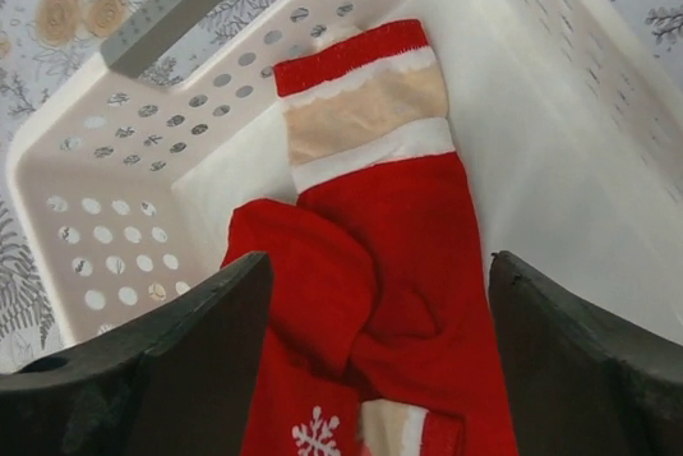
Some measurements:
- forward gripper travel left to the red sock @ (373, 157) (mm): 81
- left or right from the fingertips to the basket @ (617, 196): right
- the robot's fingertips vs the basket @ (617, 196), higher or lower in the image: lower
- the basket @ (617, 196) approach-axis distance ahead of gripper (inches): 2.1
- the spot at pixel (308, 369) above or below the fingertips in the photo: below
